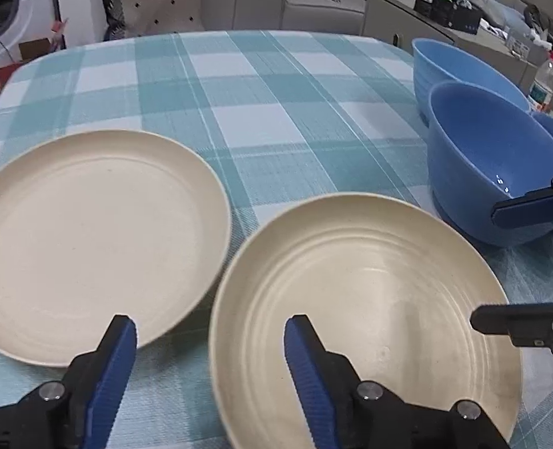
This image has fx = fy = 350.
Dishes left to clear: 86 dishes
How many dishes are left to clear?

86 dishes

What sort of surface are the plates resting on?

A teal and white checked cloth

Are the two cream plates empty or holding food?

Both cream plates are empty.

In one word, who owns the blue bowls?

Unknown

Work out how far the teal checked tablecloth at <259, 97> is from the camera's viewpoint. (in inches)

14.7 in

